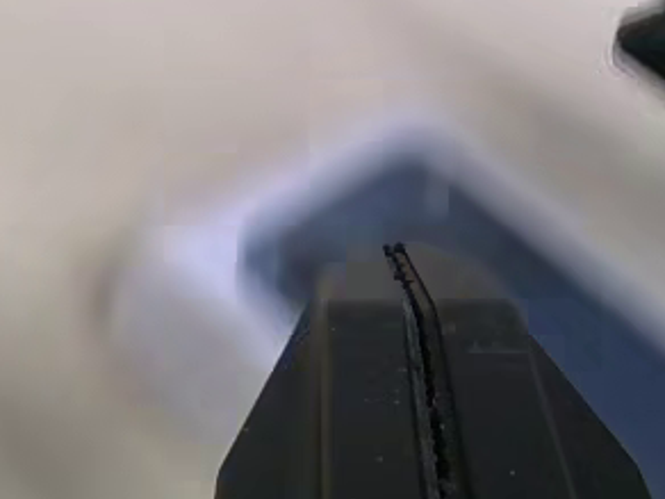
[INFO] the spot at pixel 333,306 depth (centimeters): 7.5
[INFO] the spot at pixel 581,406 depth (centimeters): 7.0
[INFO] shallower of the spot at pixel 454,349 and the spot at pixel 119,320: spot at pixel 454,349
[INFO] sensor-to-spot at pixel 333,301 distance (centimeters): 7.6
